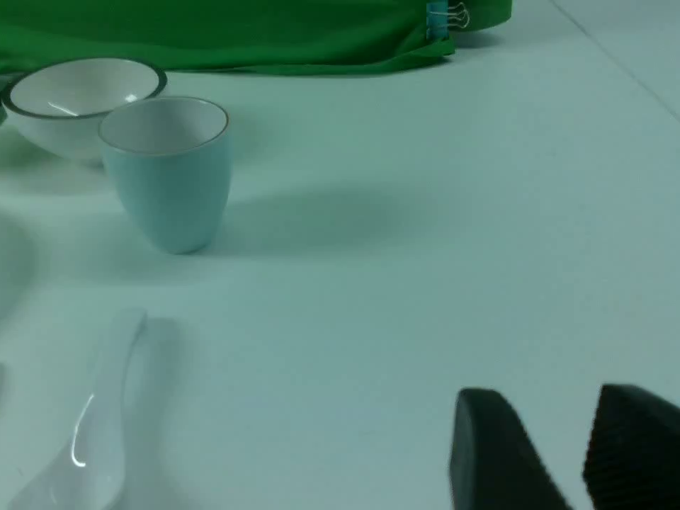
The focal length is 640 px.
Prompt: Is the distance from the camera to the pale blue cup at (167, 173) smaller than the distance from the camera to the plain white spoon at (93, 426)?
Response: nope

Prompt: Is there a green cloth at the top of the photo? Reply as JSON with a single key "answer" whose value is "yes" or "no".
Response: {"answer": "yes"}

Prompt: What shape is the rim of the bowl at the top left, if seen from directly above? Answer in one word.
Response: Circle

Prompt: How far is the small black-rimmed bowl at (78, 103) from where the picture was taken? (in cm) Roughly is fine. Tell me briefly.
Response: About 46 cm.

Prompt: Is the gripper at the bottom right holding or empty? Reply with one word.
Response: Empty

